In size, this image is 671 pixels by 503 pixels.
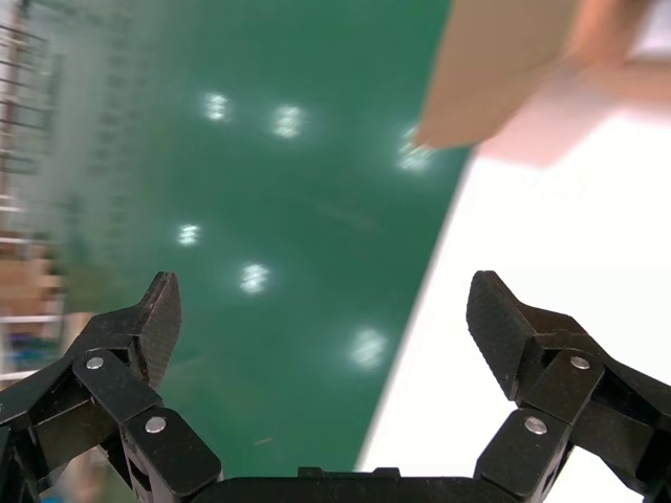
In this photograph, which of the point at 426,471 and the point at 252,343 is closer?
the point at 426,471

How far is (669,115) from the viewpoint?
0.248 metres

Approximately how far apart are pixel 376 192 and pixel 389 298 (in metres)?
0.089

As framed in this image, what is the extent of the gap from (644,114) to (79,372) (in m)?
0.290

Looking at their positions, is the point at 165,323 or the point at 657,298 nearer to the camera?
the point at 165,323

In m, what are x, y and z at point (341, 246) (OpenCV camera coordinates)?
(0.004, -0.004, 0.417)

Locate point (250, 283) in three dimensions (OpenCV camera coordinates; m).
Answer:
(-0.100, 0.037, 0.523)

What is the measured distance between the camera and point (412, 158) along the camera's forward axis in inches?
14.32

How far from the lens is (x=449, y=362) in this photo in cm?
33.1

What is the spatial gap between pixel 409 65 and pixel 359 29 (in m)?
0.076

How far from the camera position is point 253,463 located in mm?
507

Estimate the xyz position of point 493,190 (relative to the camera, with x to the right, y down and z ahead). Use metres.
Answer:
(0.104, -0.041, 0.314)

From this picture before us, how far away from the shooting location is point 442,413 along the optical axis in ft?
1.090

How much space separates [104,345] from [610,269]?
0.851 feet

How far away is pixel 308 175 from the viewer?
45.4 centimetres

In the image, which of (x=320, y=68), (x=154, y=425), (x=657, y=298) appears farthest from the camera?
(x=320, y=68)

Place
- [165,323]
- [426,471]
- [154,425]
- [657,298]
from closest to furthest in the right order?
[154,425]
[165,323]
[657,298]
[426,471]

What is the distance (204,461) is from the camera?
7.5 cm

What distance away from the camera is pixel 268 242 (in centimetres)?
50.0

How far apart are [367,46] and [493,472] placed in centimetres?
39.3

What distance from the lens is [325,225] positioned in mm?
432

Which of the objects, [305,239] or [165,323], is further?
[305,239]

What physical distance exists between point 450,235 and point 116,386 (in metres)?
0.277
